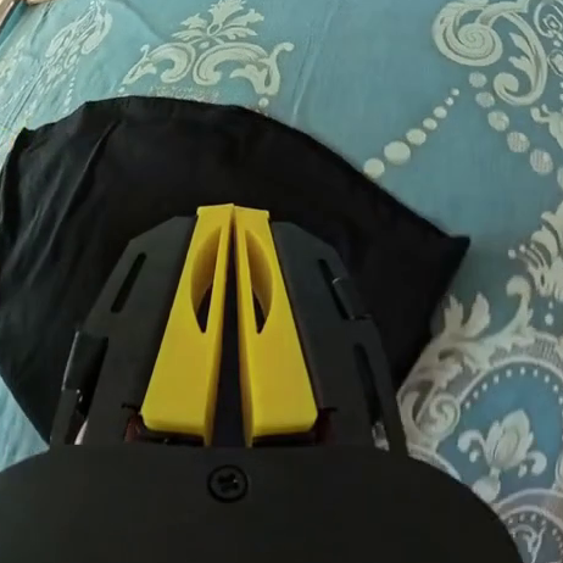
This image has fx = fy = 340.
Prompt: What is the distance between the camera and pixel (310,59)? Use centimetres. Round it. Reply in plain English.
Response: Estimated at 28cm.

Prompt: what is distance between pixel (45,129) and pixel (93,63)
Use centimetres. Round it. Reply in plain English.
Response: Around 13cm, point to point.

Prompt: Which has the larger depth value, pixel (113,173) or pixel (79,88)? Reply in plain English.
Response: My answer is pixel (79,88).

Prompt: Which is closer to where the photo was taken from, pixel (45,129) or pixel (402,174)? Reply in plain English.
Response: Looks like pixel (402,174).

Prompt: Distance between pixel (113,173) and pixel (402,174) please
Use centimetres. Round it. Reply in plain English.
Response: Estimated: 29cm.

Prompt: Out of pixel (474,430) and pixel (93,63), which is closer in? Reply in plain English.
Response: Pixel (474,430), it seems.

Prompt: what's the real distance pixel (79,88) to pixel (310,59)
Use centimetres. Round it. Reply in plain English.
Response: 38cm

